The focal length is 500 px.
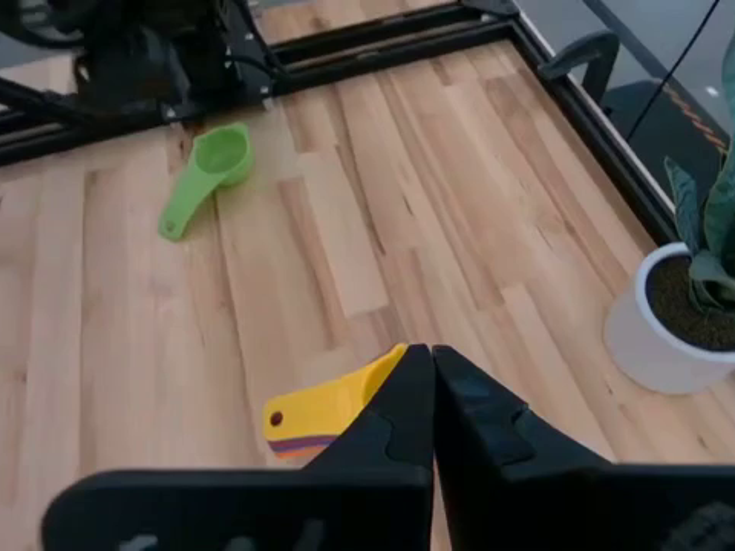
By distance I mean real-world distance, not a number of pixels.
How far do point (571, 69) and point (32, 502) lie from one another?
65.1 centimetres

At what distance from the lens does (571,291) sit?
0.432 m

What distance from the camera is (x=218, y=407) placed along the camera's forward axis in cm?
40.7

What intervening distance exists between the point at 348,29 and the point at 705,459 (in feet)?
1.923

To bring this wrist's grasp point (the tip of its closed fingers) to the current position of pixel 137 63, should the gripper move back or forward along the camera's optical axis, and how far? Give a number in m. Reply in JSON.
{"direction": "forward", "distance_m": 0.194}

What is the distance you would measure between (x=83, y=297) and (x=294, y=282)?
0.200 metres

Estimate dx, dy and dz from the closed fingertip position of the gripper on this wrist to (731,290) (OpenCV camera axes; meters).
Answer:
(0.204, -0.011, 0.179)

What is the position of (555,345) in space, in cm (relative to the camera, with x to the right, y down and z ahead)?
(15.7, 5.8, 40.9)

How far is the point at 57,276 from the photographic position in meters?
0.489

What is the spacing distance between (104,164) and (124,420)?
30.2 cm

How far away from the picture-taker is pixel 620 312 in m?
0.376

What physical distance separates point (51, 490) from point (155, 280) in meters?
0.188

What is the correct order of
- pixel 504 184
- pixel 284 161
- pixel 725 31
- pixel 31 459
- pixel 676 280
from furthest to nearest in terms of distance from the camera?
pixel 725 31 > pixel 284 161 > pixel 504 184 > pixel 31 459 > pixel 676 280

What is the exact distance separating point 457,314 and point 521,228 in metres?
0.113

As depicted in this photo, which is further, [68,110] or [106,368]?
[68,110]

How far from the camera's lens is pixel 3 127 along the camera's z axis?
1.913 feet

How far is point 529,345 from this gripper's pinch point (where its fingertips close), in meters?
0.328

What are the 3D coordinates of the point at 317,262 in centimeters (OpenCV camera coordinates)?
(-4.6, -1.2, 47.1)

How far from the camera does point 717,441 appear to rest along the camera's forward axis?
14.15 inches

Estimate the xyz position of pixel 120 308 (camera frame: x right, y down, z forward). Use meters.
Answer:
(-0.227, 0.030, 0.464)

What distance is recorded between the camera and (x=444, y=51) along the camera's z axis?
0.611 meters

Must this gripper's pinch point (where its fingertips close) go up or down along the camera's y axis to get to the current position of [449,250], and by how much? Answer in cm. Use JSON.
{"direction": "up", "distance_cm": 4.3}

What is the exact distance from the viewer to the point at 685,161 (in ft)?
5.124

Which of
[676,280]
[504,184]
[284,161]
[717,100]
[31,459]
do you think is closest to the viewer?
[676,280]

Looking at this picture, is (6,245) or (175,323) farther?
(6,245)

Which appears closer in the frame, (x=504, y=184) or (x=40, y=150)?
(x=504, y=184)

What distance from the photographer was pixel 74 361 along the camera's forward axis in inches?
17.31
